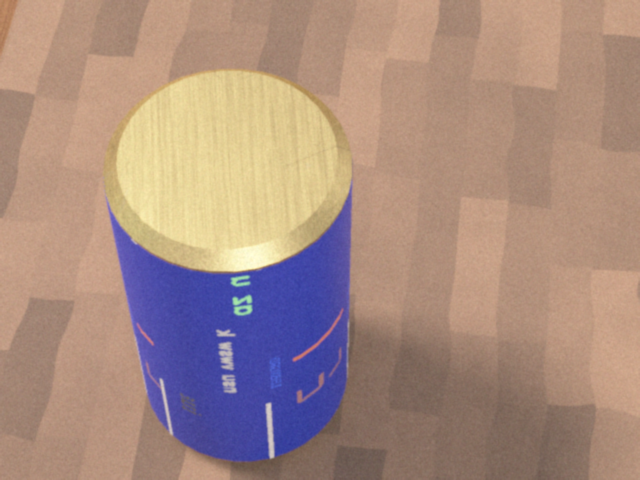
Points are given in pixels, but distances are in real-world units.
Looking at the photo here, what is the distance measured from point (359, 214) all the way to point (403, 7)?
0.097 meters

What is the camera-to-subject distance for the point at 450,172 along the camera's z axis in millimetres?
555

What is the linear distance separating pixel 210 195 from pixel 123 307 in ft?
0.438

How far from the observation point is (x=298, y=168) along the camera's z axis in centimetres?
40.6

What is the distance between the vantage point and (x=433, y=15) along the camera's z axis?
0.595 m

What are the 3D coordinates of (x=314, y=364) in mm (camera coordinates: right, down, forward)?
(-2, 36, 454)

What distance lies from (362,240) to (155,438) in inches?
3.99

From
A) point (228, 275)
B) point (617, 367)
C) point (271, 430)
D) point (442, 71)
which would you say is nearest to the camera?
point (228, 275)

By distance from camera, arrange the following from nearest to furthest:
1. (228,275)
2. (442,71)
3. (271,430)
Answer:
(228,275) → (271,430) → (442,71)

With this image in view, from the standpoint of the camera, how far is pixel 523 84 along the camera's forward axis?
0.577 meters

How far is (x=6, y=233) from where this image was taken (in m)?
0.541

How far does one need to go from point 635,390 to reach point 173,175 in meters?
0.186

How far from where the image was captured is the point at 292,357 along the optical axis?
44.1 cm

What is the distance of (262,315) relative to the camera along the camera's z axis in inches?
16.32

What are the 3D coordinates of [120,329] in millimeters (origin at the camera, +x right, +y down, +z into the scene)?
(-67, 30, 520)

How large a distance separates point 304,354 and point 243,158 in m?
0.067

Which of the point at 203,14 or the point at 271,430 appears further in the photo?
the point at 203,14

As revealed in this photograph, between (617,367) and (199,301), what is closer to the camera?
(199,301)

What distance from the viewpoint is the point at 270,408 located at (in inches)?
18.15

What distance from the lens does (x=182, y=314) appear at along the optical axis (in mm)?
417

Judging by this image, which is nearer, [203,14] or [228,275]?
[228,275]

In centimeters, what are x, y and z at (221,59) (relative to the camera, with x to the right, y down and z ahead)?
(-3.7, -6.8, 58.4)

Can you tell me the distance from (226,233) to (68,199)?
0.168 m
